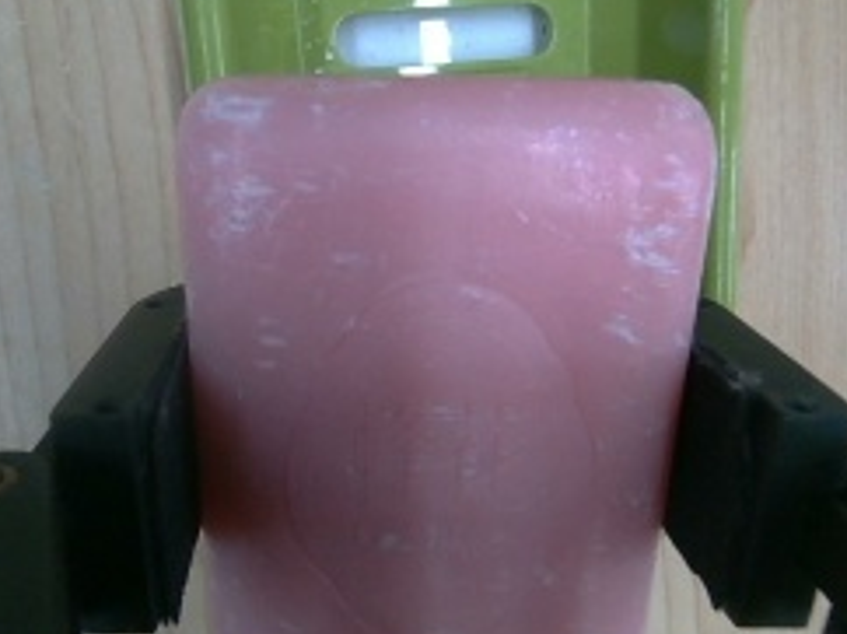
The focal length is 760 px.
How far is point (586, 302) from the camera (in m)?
0.06
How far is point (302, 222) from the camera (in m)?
0.06
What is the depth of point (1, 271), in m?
0.15
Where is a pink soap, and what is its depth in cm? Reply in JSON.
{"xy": [446, 225], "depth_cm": 6.2}
